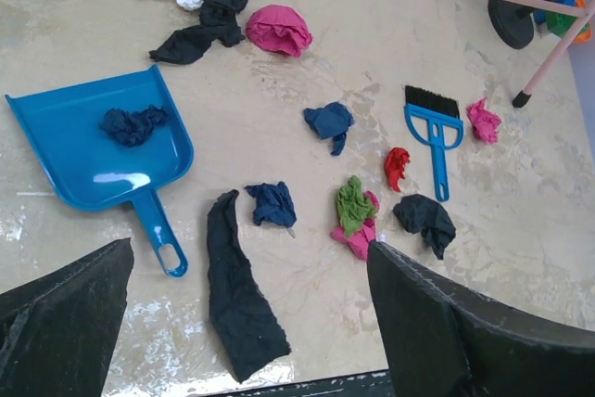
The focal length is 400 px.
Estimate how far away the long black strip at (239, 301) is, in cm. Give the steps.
Physical size ≈ 14.6 cm
Endpoints: (209, 211), (262, 369)
Size in the image = √((262 - 209)² + (369 - 211)²) = 167 px
Depth = focal length × physical size / size in the image = 400 × 14.6 / 167 = 35.0 cm
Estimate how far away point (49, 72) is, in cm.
33.1
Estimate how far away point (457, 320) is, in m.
0.080
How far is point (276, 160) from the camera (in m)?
0.414
